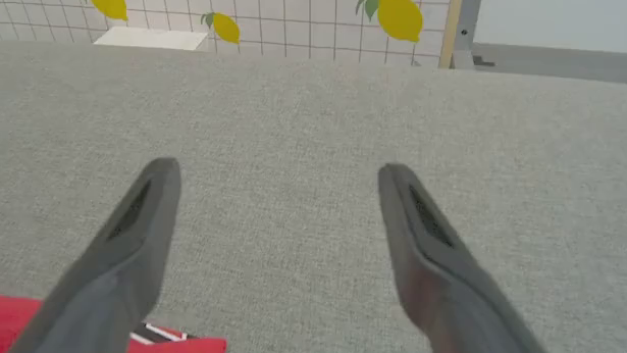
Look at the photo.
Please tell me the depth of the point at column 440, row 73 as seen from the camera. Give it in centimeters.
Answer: It's roughly 43.6 cm from the lens.
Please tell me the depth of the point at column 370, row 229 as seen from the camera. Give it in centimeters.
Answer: It's roughly 28.9 cm from the lens.
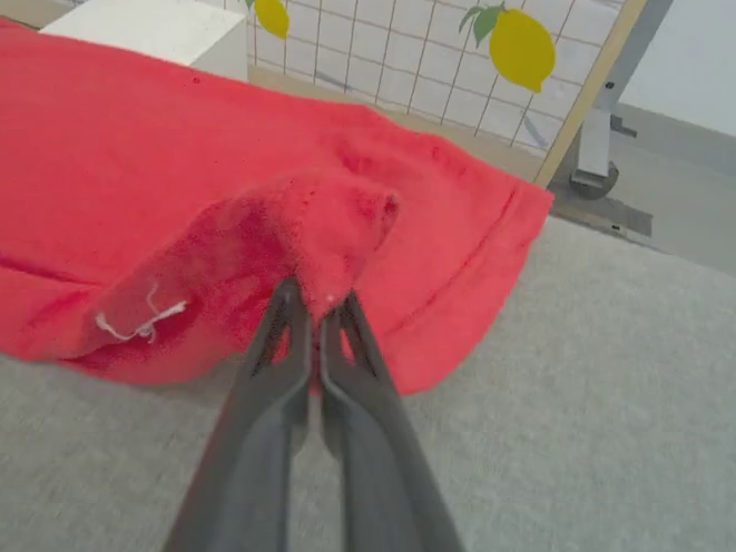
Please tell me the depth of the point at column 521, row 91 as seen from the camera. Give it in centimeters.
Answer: It's roughly 70.7 cm from the lens.
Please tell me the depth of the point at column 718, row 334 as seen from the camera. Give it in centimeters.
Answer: It's roughly 23.9 cm from the lens.
